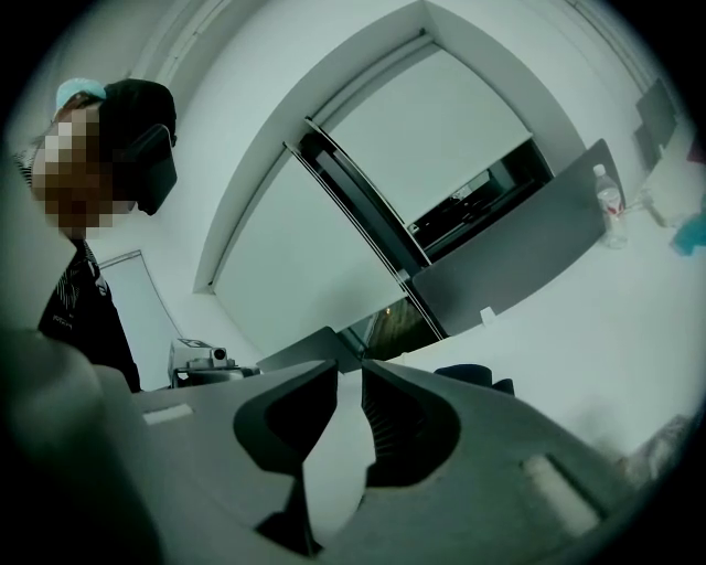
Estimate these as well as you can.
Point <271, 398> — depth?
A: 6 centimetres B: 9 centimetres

A

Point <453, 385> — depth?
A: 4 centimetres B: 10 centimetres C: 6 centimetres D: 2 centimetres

C

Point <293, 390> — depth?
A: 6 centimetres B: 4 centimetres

A

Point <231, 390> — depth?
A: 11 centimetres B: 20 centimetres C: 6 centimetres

C

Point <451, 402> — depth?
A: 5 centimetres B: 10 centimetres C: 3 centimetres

A

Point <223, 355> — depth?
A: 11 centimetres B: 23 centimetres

B

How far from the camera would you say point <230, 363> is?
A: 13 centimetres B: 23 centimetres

B

